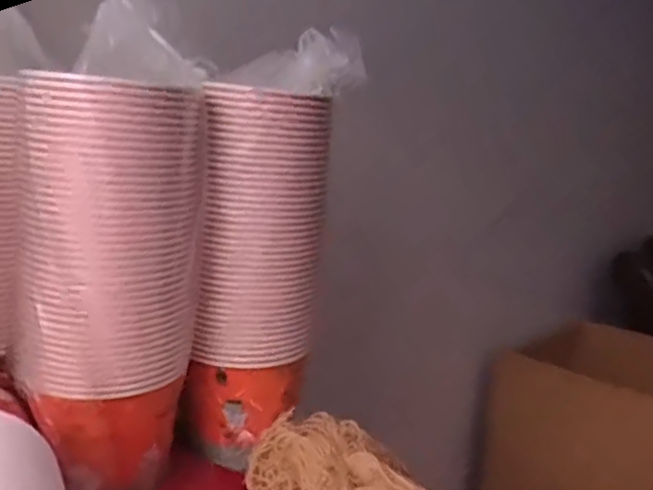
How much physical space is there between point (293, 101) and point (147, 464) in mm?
406

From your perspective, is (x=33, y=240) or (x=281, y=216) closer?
(x=33, y=240)

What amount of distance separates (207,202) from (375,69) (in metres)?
0.863

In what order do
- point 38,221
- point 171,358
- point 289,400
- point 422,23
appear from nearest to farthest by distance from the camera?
point 38,221 → point 171,358 → point 289,400 → point 422,23

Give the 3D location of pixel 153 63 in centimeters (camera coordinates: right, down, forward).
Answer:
(-17.6, -18.4, 66.2)

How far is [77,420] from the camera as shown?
624mm

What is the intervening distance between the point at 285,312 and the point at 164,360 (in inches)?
5.56

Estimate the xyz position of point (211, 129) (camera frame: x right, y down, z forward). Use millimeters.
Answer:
(-119, -119, 677)

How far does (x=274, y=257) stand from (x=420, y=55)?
26.25 inches

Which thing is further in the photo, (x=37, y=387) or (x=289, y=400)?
(x=289, y=400)

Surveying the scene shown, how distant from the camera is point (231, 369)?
0.733 metres

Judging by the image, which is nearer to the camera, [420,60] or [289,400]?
[289,400]

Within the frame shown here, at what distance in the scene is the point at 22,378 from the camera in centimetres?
62.6

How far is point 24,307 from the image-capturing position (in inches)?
24.05

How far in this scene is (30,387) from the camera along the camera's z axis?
2.012ft

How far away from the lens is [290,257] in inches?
28.39

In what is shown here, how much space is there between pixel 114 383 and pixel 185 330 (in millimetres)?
92

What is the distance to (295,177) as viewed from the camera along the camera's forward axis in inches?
27.57

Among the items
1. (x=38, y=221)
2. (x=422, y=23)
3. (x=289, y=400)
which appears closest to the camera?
(x=38, y=221)

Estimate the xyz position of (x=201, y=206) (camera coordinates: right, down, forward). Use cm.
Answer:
(-13.1, -4.0, 68.2)

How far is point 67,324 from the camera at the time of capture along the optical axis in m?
0.612

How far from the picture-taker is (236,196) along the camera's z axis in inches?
27.14

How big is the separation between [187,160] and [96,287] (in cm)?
15.2
